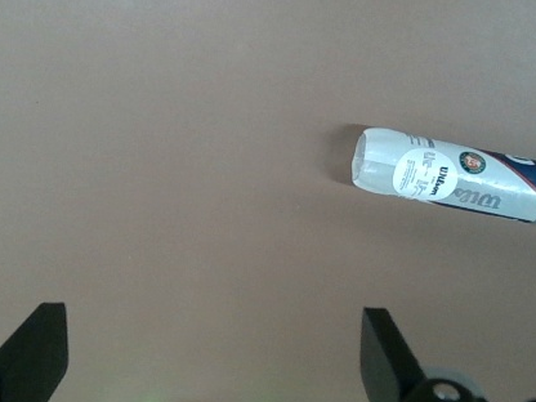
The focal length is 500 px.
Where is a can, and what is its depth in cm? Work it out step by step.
Pixel: (398, 164)
Edge pixels: (449, 206), (462, 145)
Size in pixels = √((462 - 449)² + (206 - 145)²) = 62 px
Physical size ≈ 6.9 cm
Distance from the camera = focal length · physical size / size in pixels = 500 · 6.9 / 62 = 55.6 cm
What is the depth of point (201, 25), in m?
0.597
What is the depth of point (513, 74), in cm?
58.7
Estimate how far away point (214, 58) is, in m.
0.605
